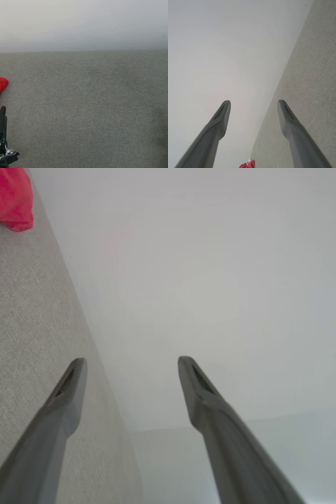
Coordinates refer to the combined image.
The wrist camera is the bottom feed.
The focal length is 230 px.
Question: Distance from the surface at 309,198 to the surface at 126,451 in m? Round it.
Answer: 0.64

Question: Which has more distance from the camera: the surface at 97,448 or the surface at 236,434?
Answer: surface at 97,448

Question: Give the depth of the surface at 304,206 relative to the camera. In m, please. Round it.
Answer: 0.49

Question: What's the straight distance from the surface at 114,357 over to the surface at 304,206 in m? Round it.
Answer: 0.56

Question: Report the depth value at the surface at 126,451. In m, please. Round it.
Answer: 0.50

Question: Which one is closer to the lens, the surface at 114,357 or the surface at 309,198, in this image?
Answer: surface at 309,198

